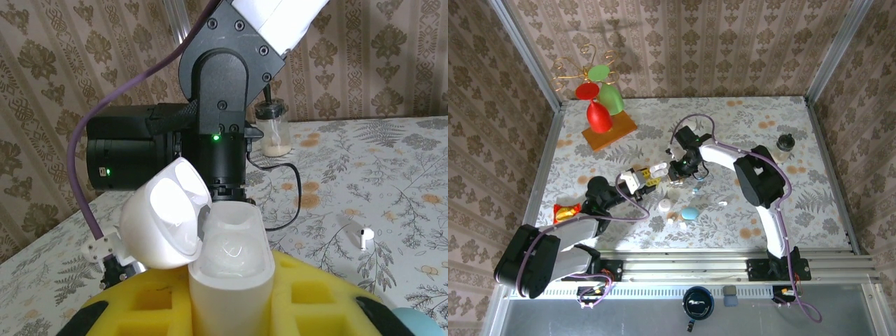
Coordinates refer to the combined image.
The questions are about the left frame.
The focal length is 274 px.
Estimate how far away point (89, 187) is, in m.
0.609
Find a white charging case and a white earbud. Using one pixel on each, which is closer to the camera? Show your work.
White charging case: pixel (228, 254), depth ≈ 6.6 cm
White earbud: pixel (362, 236), depth ≈ 31.9 cm
Comparison: 6.6 < 31.9
Closer to the camera: white charging case
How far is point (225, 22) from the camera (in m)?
0.173
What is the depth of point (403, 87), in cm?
62.7
